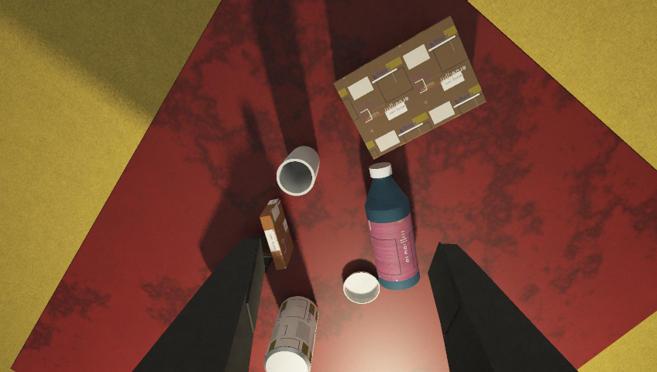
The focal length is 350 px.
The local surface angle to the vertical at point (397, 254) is 87°.
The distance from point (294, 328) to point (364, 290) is 5.1 inches.
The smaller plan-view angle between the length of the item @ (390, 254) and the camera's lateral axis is 78°.
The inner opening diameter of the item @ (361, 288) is 2.2 inches.
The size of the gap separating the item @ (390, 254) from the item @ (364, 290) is 0.5 inches.
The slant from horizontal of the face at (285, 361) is 0°.
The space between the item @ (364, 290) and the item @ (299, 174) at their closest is 6.8 inches.
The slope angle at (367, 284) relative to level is 0°.
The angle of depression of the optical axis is 71°.
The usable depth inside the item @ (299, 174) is 3.1 inches.
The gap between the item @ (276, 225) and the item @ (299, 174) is 1.9 inches.
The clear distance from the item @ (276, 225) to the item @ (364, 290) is 3.9 inches.
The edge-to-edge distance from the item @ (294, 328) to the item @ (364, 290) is 2.2 inches.
